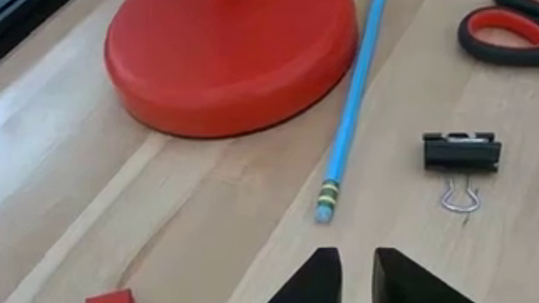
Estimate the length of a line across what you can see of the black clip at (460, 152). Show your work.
Actual size ~ 3.3 cm
Opposite edges: (424, 152), (501, 152)
Size in the image = 501 - 424 = 77 px
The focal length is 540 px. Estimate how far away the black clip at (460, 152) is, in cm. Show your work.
Depth = focal length * actual size / size in the image = 540 * 3.3 / 77 = 23.1 cm
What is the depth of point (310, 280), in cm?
8.8
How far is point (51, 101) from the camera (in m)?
0.317
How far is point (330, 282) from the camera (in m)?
0.087
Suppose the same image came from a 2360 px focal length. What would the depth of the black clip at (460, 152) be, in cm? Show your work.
Depth = focal length * actual size / size in the image = 2360 * 3.3 / 77 = 101.1 cm
